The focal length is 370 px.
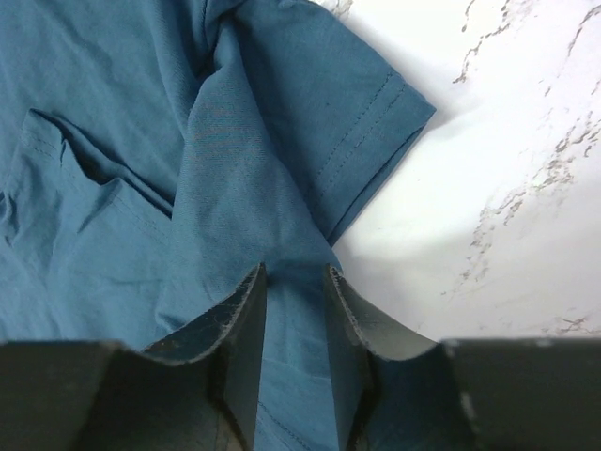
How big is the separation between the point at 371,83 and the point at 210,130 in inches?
2.38

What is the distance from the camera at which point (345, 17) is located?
13.3cm

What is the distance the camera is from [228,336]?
81mm

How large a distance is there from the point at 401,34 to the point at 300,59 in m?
0.037

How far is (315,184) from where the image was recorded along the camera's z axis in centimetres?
15.5

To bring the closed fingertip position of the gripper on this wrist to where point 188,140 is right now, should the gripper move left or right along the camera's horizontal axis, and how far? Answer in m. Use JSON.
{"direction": "left", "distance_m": 0.038}

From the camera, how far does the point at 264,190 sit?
140mm

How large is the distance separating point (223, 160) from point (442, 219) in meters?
0.088

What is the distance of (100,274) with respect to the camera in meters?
0.218

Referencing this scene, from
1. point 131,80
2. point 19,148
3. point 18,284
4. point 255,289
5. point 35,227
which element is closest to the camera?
point 255,289

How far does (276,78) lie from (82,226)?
5.70 inches

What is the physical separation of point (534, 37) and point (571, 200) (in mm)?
57

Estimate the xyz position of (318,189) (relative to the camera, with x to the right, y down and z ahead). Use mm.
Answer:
(8, -16, 155)

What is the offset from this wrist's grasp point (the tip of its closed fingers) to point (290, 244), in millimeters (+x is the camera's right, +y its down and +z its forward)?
(-1, -13, 1)

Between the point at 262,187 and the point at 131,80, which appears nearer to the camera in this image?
the point at 262,187

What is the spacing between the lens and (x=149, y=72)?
0.164 metres

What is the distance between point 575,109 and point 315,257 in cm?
10.4

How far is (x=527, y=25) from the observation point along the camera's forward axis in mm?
116

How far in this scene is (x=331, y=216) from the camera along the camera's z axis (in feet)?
0.518

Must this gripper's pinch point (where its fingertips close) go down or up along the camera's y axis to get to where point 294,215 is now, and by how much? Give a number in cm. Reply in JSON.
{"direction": "up", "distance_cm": 2.5}

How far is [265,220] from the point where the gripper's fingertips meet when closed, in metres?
0.026

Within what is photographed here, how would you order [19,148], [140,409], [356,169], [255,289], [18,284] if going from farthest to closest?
1. [18,284]
2. [19,148]
3. [356,169]
4. [255,289]
5. [140,409]

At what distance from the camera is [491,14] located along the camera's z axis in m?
0.118

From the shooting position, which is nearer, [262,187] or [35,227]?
[262,187]

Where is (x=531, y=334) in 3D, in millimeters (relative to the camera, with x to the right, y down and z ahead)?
(96, 45, 150)

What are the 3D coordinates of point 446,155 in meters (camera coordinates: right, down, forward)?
(0.055, -0.027, 0.137)

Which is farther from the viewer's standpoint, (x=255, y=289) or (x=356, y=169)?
(x=356, y=169)
